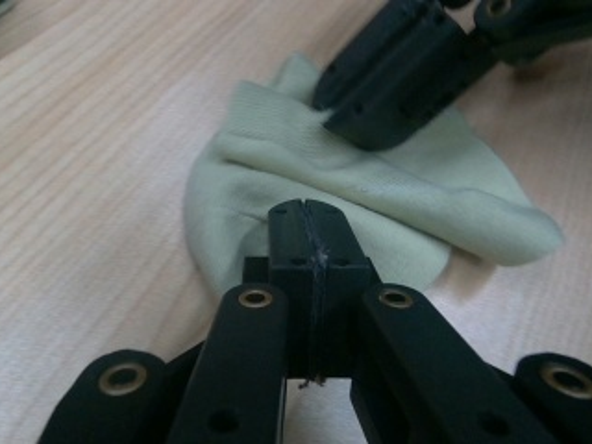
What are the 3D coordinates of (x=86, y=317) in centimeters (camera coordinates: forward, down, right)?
(9.8, 2.4, -5.3)

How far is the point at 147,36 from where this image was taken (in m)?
0.149

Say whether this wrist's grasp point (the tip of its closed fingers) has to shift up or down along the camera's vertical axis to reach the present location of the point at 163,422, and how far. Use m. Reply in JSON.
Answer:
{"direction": "down", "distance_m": 0.021}

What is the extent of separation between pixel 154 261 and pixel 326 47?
10.8 centimetres

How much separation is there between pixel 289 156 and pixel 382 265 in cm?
3.6

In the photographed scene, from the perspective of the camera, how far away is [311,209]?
0.314ft

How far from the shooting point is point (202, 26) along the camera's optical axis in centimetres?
15.5

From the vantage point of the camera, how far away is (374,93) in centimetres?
11.4

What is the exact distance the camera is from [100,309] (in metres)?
0.099

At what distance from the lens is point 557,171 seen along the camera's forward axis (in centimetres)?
14.5

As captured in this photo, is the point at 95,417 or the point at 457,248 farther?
the point at 457,248

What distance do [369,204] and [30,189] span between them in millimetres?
97

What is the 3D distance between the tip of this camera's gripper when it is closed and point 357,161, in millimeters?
30

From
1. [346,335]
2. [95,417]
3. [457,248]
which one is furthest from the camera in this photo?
[457,248]

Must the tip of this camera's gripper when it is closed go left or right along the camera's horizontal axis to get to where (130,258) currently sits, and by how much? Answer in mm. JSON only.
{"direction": "left", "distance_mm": 46}

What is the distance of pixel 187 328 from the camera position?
0.101 meters

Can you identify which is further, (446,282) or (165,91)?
(165,91)

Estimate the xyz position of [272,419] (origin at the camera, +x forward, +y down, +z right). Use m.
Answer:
(0.047, 0.023, -0.003)

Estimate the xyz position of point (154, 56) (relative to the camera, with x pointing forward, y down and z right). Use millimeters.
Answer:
(144, -61, -52)

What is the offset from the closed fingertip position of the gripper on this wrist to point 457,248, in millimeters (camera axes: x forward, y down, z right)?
(8, 0, 47)

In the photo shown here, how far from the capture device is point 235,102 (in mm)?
117

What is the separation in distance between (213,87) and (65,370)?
0.100 meters

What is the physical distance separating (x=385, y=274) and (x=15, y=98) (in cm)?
13.0

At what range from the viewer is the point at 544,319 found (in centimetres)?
11.7

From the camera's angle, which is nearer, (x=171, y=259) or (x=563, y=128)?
(x=171, y=259)

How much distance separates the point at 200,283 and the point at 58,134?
7.1cm

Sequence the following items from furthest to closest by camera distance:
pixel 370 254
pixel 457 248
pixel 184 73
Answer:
1. pixel 184 73
2. pixel 457 248
3. pixel 370 254
